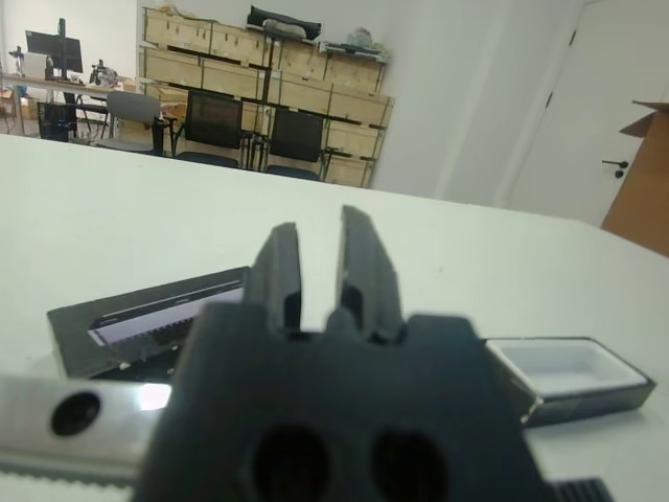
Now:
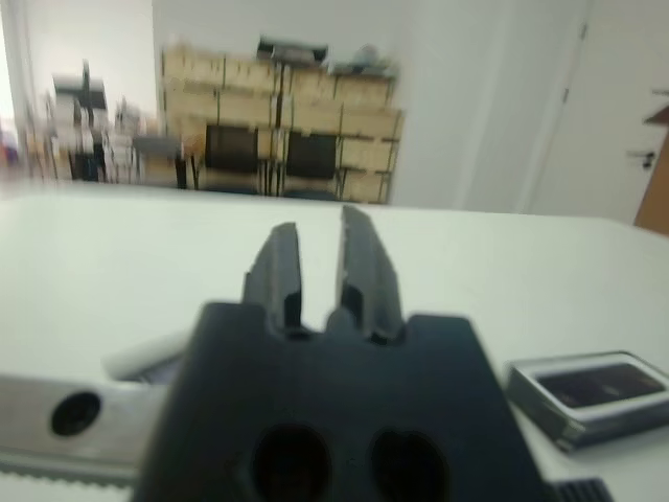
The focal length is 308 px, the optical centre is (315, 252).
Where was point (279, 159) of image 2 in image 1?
[263, 135]
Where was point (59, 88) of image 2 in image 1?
[31, 45]
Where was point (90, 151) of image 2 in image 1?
[61, 110]
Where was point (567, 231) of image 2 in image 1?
[539, 227]
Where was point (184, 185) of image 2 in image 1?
[161, 153]
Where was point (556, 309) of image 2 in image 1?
[525, 296]
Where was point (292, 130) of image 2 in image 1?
[278, 107]
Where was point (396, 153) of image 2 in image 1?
[382, 140]
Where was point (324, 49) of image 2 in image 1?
[317, 28]
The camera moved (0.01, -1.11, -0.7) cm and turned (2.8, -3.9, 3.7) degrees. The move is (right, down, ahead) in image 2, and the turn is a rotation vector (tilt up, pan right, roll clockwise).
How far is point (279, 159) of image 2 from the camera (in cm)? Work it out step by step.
Match in image 1: (263, 135)
Lens distortion: small
With the camera's turn undone = (263, 135) rotated by (-2.8, 3.9, -3.7) degrees = (278, 156)
Disparity in y = 156 - 159 = -3 px, too small to triangulate
Estimated depth ≈ 262.4 cm
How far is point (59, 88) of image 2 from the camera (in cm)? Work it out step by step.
Match in image 1: (31, 45)
Lens distortion: too large to triangulate
Estimated depth ≈ 276.5 cm
